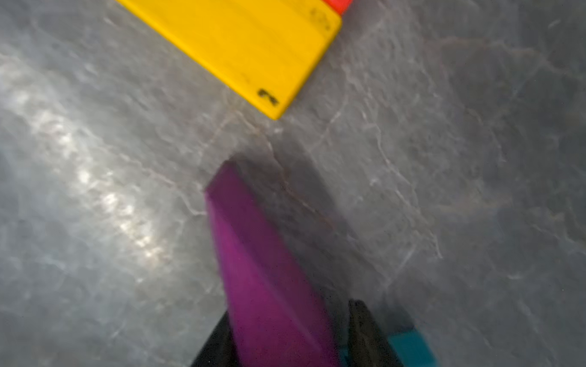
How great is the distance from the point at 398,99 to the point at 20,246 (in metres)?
0.12

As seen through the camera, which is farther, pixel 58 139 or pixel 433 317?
pixel 433 317

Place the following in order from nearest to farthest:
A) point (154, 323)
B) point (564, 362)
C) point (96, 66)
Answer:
point (96, 66), point (154, 323), point (564, 362)

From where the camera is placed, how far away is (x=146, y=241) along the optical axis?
0.09 m

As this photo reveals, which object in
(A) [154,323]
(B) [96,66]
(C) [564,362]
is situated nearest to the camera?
(B) [96,66]

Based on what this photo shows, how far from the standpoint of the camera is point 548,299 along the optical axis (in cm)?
11.2

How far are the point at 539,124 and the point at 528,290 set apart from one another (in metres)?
0.06

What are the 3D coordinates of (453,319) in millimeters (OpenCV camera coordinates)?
(58, 46, 110)

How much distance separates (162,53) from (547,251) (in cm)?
14.3

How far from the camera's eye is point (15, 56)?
0.243ft

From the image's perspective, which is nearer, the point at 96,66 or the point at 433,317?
the point at 96,66

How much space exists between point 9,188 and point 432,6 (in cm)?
13.2

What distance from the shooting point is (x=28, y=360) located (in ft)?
0.32

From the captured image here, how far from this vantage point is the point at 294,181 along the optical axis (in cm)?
9.0

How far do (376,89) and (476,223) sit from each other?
56 mm

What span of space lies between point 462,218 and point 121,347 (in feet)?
0.40

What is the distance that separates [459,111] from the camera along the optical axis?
9.0cm

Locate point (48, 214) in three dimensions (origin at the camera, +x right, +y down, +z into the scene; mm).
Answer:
(-72, 8, 86)

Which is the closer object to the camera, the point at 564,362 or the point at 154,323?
the point at 154,323

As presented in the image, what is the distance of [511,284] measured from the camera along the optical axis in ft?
0.35

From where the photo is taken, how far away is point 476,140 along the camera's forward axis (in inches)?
3.65

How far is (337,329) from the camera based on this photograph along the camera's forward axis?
106 millimetres

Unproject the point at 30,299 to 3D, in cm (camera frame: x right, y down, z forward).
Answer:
(-8.1, 3.3, 9.2)
